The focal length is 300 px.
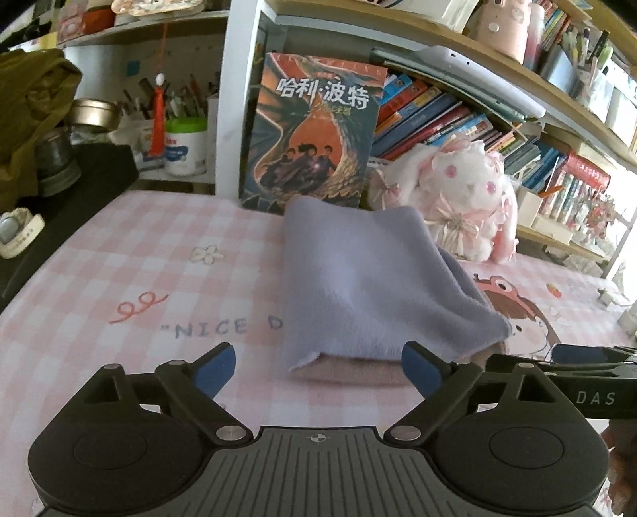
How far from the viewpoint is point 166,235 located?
329 millimetres

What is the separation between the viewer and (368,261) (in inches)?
10.52

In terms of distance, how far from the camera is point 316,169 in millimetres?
377

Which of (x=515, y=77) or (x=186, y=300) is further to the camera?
(x=515, y=77)

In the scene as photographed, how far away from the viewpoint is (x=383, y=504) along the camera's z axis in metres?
0.040

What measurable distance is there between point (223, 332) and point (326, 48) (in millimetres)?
596

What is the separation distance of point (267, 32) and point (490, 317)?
2.169 ft

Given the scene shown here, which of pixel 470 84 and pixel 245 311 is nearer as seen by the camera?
pixel 245 311

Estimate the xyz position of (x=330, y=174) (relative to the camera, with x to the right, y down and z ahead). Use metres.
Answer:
(0.014, -0.131, 0.377)

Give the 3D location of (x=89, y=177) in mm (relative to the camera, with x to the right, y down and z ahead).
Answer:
(-345, -144, 328)

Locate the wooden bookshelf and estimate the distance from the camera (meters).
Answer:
(470,52), 0.315 meters

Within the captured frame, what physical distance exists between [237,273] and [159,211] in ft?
0.607

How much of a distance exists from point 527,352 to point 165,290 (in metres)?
0.394

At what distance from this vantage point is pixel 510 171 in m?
0.476

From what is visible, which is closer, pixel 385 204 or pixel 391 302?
pixel 391 302

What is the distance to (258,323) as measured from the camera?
0.251 metres

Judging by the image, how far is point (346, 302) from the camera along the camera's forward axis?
21.2 cm

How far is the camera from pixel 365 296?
0.231 metres
